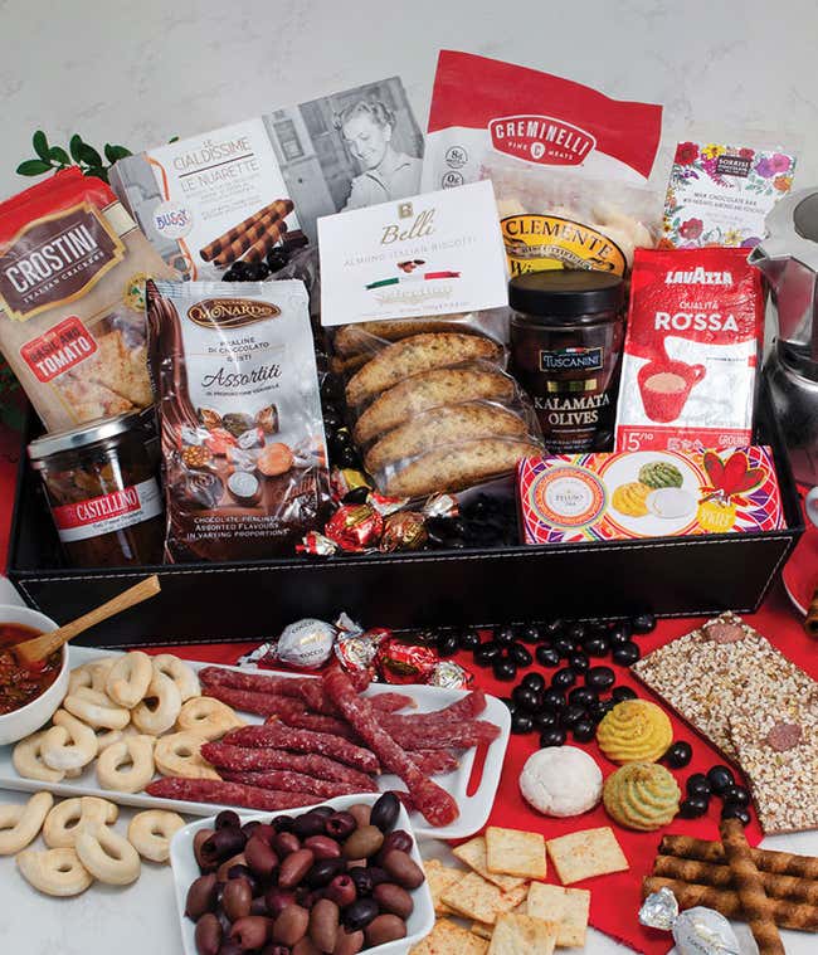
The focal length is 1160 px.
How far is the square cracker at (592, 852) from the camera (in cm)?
57.1
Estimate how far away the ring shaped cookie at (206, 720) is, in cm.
62.3
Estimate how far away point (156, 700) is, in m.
0.619
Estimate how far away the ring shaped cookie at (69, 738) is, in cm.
60.1
